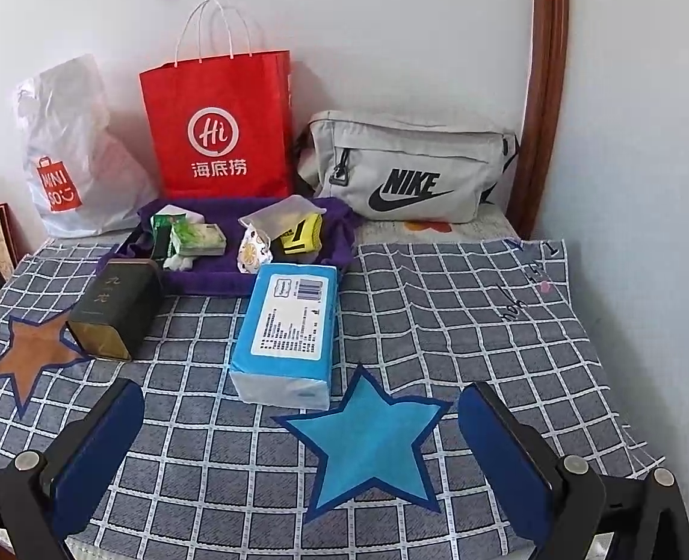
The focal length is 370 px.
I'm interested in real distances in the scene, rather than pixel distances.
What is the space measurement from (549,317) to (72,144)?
29.28 inches

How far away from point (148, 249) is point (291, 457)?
39.5cm

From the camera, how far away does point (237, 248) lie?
1.767 ft

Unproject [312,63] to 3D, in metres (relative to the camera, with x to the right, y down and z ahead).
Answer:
(-0.049, -0.387, 0.582)

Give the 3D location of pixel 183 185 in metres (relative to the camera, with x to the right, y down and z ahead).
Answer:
(-0.279, -0.166, 0.590)

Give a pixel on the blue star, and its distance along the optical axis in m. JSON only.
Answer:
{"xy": [373, 445], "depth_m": 0.312}

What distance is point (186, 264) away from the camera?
0.483m

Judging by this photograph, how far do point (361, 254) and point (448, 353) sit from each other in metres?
0.208

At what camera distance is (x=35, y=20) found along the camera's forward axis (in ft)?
1.354

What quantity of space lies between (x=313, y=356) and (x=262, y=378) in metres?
0.050

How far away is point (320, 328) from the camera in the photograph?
353 millimetres

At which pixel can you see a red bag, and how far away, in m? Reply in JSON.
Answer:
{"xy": [222, 132], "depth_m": 0.532}

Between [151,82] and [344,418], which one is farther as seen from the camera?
[151,82]

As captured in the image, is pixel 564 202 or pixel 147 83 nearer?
pixel 147 83

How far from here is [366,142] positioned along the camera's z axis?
55.9 cm

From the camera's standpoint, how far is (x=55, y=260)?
49.8 centimetres

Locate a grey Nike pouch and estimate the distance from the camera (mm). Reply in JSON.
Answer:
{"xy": [409, 174], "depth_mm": 572}

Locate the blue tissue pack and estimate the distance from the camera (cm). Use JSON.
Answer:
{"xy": [289, 330], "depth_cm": 34.8}

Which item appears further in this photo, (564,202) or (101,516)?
(564,202)

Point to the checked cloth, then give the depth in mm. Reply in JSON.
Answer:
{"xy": [445, 324], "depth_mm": 431}

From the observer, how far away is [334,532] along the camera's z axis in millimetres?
247

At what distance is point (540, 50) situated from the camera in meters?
0.545
